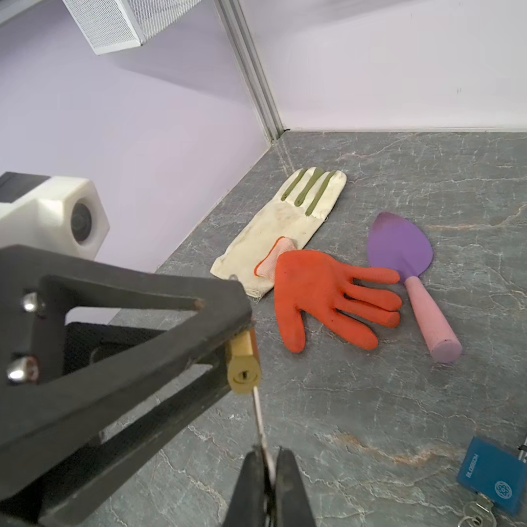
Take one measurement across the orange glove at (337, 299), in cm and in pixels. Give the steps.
Physical size ≈ 14.9 cm
Edges: (274, 302), (399, 297)
Size in the image = √((399 − 274)² + (302 − 297)²) = 125 px
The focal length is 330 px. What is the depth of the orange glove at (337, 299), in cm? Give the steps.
Depth = focal length × physical size ÷ size in the image = 330 × 14.9 ÷ 125 = 39.3 cm
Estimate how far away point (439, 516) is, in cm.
25.0
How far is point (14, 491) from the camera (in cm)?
7.8
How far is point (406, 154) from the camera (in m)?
0.527
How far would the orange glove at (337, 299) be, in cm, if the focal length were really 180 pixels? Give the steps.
Depth = focal length × physical size ÷ size in the image = 180 × 14.9 ÷ 125 = 21.5 cm
